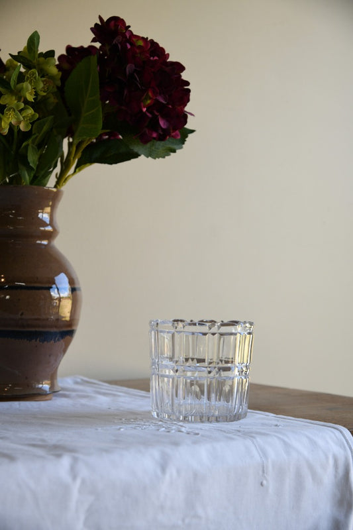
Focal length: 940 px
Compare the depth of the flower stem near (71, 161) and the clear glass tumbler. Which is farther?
The flower stem.
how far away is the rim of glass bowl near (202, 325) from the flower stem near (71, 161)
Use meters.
0.308m.
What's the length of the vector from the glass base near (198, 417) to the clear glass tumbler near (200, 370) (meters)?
0.047m.
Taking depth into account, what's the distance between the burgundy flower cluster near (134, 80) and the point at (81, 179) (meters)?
0.497m.
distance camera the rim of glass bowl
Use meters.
0.960m.
